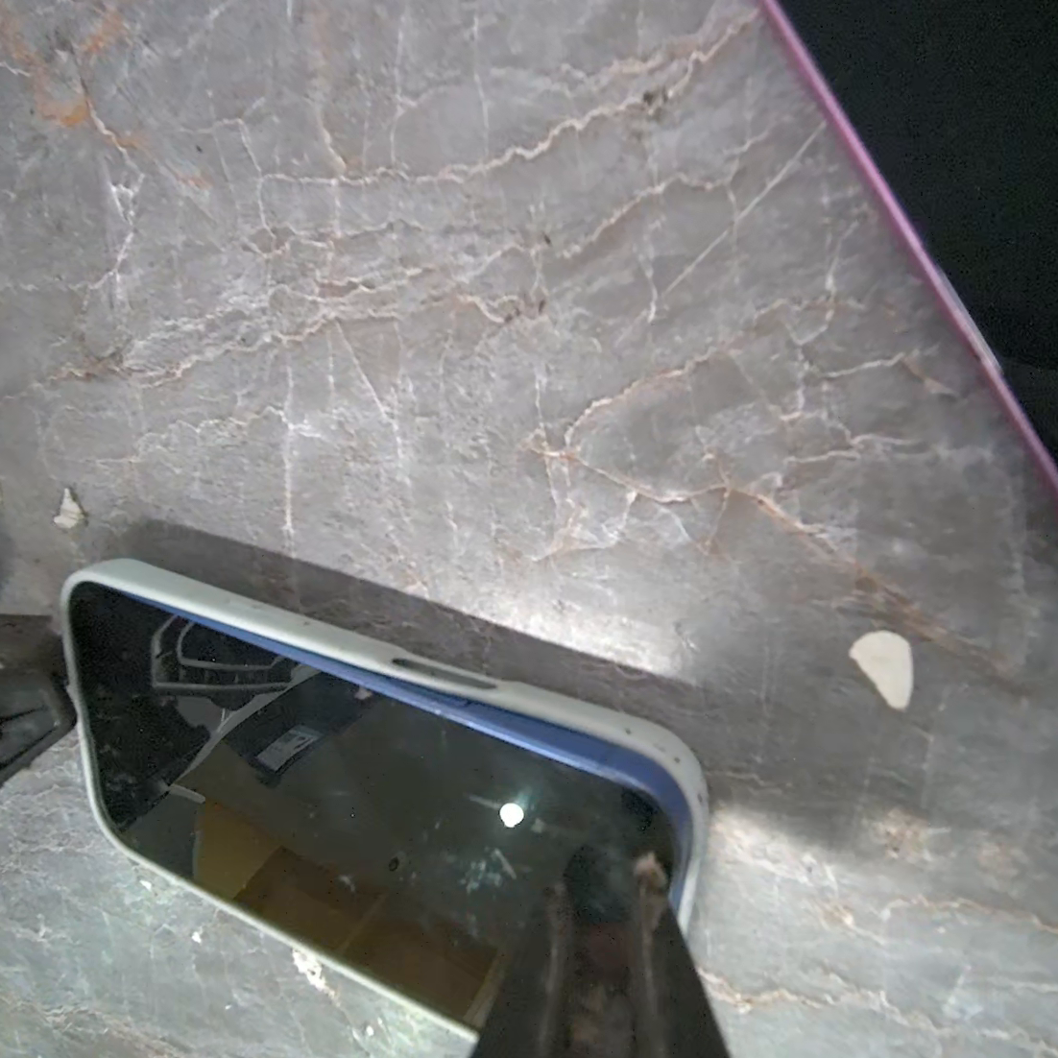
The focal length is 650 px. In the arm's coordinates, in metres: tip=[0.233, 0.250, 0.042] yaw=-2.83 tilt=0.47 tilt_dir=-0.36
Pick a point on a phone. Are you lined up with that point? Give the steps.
Phone: at (372, 794)
Going straight down, the gripper lands at: (629, 850)
Offset right in the picture ≈ -0.052 m
Offset up in the picture ≈ 0.000 m
Picture right, in the arm's axes = (cos(yaw), sin(yaw)) = (cos(-2.83), sin(-2.83)) = (-0.952, -0.307)
Picture up, in the arm's axes = (-sin(yaw), cos(yaw)) = (0.307, -0.952)
Move = offset right * picture right + offset up * picture up = -0.052 * (-0.952, -0.307) + 0.000 * (0.307, -0.952) = (0.050, 0.016) m
Target = tip + move = (0.233, 0.250) + (0.050, 0.016) = (0.283, 0.266) m
Length of the move = sqrt(0.050^2 + 0.016^2) = 0.052 m
Lined up (within 0.02 m)? 0.052 >= 0.02, so no
